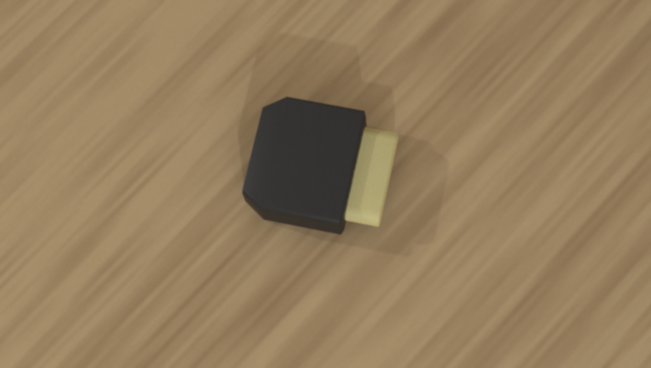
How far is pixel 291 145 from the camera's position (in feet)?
1.25

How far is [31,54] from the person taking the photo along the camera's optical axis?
407 mm

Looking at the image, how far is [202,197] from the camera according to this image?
0.39m

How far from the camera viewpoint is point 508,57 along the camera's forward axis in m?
0.40

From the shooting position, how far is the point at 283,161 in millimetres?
380

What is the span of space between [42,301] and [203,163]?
58 mm

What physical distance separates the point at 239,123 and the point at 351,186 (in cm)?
4.0

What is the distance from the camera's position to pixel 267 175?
37.9 cm

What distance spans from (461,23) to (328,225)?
0.241 ft

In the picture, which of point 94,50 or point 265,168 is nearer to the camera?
point 265,168

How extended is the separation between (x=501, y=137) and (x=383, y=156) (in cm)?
3.5

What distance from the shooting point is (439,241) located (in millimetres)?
383

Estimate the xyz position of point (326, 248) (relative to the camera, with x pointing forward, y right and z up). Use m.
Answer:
(0.384, 0.000, -0.018)

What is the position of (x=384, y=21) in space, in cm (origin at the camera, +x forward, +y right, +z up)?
(40.5, 1.7, 4.7)

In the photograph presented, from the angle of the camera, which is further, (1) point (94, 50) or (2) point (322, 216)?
(1) point (94, 50)

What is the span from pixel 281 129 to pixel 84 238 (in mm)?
63

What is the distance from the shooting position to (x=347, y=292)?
380mm

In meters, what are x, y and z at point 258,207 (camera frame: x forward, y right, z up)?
(0.377, -0.018, -0.006)

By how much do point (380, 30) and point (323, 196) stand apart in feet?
0.19

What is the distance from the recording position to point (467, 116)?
394 millimetres
